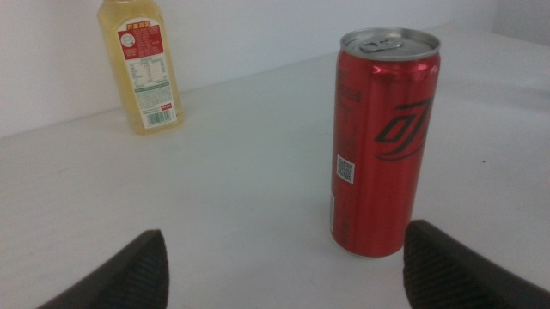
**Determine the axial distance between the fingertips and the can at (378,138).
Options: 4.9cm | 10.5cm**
10.5cm

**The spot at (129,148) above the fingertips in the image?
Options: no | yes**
yes

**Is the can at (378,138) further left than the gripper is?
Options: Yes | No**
No

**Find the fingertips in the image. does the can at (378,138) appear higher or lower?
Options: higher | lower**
higher

